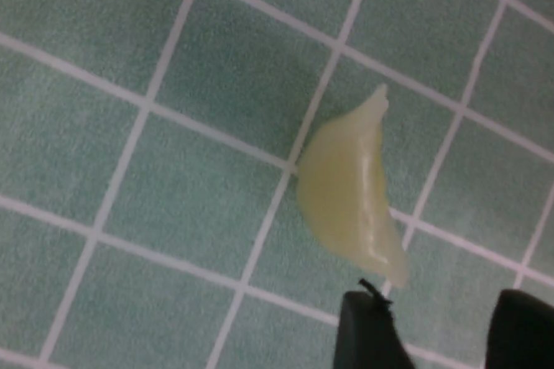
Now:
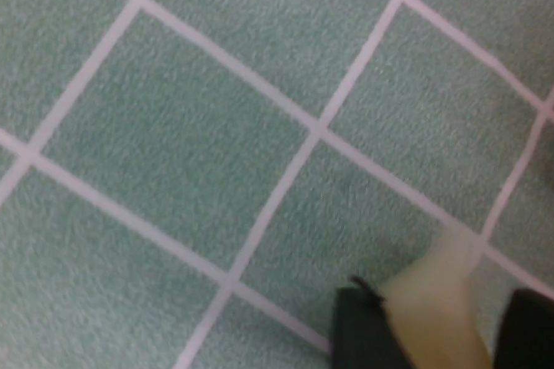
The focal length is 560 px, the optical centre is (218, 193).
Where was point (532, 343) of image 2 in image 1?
on the gripper
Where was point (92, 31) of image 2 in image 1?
out of view
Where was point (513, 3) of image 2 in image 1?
out of view
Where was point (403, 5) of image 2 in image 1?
out of view
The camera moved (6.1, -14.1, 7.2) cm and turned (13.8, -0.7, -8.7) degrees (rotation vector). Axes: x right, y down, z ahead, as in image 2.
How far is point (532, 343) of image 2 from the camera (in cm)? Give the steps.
Match in image 1: it moves with the camera, so can't triangulate
Depth by eye ≈ 10.0 cm
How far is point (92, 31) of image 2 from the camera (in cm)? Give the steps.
Match in image 1: out of view, so can't triangulate
Depth by eye ≈ 11.9 cm
